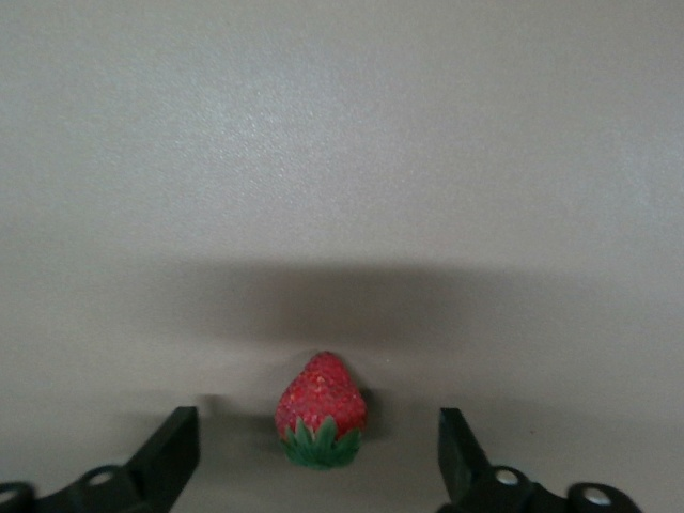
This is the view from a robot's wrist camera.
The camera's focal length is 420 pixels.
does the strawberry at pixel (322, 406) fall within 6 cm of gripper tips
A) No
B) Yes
B
